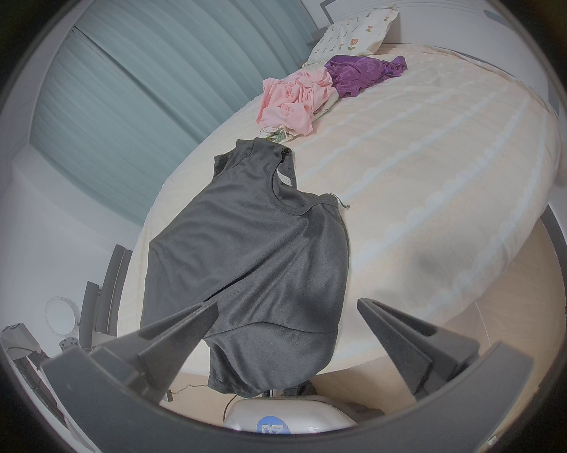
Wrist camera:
Please report the distance between the lens and the spot at (206, 108). Answer in a sentence.
Answer:
The depth is 1135 mm.
Between the spot at (206, 108) and the spot at (345, 221), how far is it? Tell me briefly.
Answer:
1678 mm
So how far is the spot at (173, 210) from the spot at (209, 125)? Answer in a sentence.
Answer:
I get 1215 mm.
Is the spot at (173, 210) nearer than 1100 mm to the camera or not? Yes or no?
Answer:
yes
Which is closer to where the photo was taken from, the spot at (291, 152) or the spot at (209, 125)? Tell me briefly.
Answer:
Going with the spot at (291, 152).
